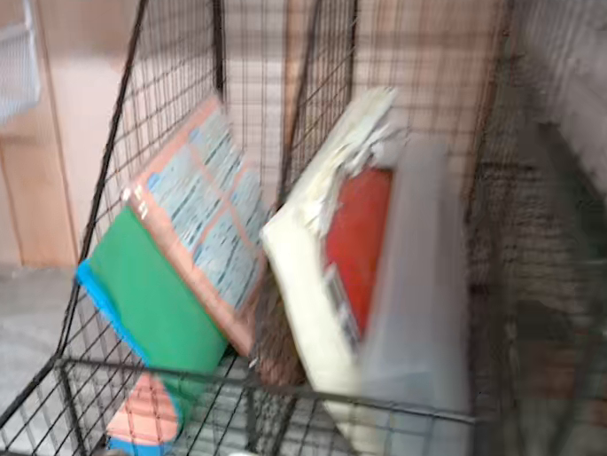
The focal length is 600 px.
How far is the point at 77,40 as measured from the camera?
1.540ft

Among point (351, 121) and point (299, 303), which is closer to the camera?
point (299, 303)

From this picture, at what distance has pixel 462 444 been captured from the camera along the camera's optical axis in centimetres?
22.9

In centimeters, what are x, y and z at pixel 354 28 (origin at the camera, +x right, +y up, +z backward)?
(2.9, 12.4, -45.7)

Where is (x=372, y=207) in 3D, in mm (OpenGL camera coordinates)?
(32, 7, -319)

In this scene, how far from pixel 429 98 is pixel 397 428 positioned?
0.283 meters

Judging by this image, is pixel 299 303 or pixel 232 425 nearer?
pixel 299 303

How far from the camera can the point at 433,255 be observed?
0.290 m

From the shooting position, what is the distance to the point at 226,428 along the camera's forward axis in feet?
1.037

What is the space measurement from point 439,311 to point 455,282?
0.038m

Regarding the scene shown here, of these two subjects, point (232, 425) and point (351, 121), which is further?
point (351, 121)

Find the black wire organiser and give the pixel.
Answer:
[276, 404]

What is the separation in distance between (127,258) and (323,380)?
109 millimetres

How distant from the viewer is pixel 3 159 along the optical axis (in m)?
0.502

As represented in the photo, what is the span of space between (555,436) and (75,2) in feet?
1.428

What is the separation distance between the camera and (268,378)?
1.068ft

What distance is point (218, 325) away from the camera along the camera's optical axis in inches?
12.99

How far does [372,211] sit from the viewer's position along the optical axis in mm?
317
